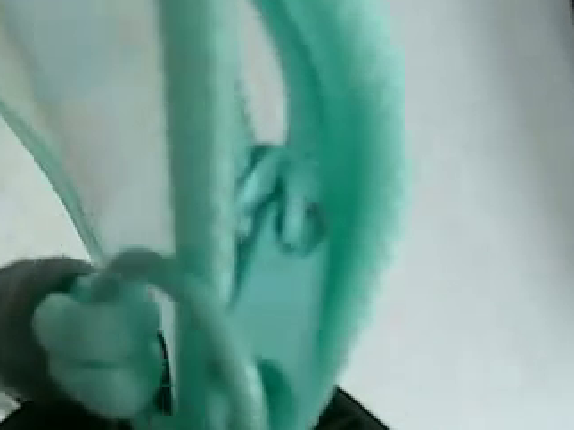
For the spot at pixel (517, 204) versus the spot at pixel (24, 420), the deeper object is the spot at pixel (517, 204).
The depth of the spot at pixel (460, 50) is forty-three centimetres.
Of the spot at pixel (72, 402) and the spot at pixel (464, 357), the one sitting further away is the spot at pixel (464, 357).
The depth of the spot at pixel (485, 288) is forty-two centimetres.
